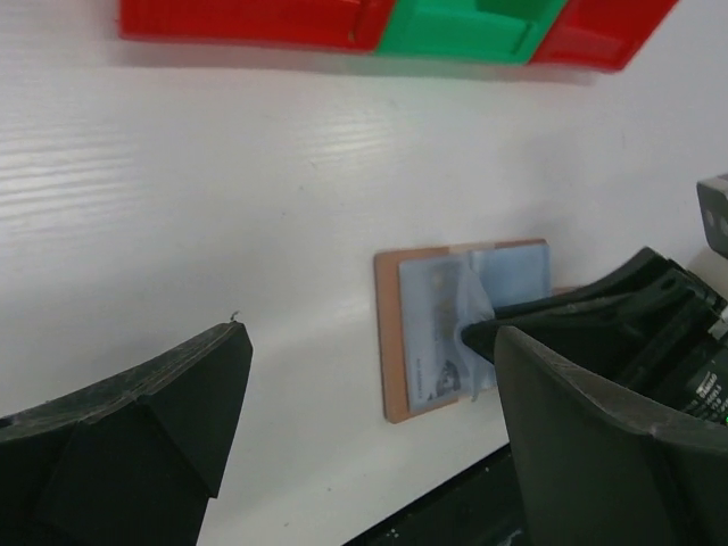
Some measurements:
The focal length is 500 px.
Prompt: The surface at (461,257) is how far from the surface at (51,358)?
Response: 9.1in

Prompt: How far does the surface at (51,358) lie from the point of view of this shot?
Response: 8.1in

Prompt: Which is at less depth: the surface at (497,428) or the surface at (472,31)?
Response: The surface at (472,31)

Prompt: what depth is the surface at (461,257) at
Response: 12.8in

